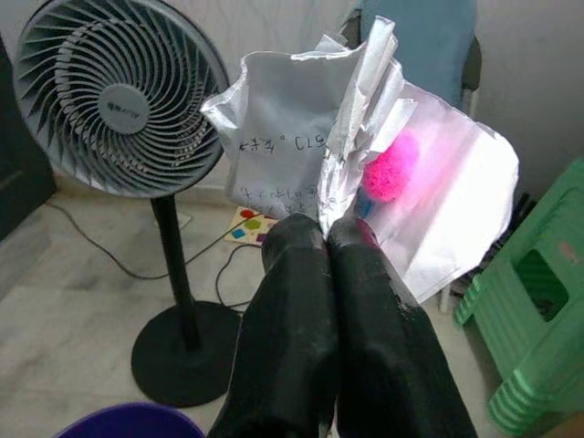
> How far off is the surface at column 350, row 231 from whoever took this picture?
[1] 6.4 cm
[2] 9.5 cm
2
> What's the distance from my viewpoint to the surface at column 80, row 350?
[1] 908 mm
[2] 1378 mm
1
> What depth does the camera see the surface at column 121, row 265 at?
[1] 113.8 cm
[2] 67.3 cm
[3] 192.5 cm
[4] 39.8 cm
1
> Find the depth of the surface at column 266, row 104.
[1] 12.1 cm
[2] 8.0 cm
1
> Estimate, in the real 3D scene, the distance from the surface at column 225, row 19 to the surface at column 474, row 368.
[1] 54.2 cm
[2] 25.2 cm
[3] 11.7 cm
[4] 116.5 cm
4
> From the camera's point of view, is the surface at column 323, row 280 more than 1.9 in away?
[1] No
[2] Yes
2
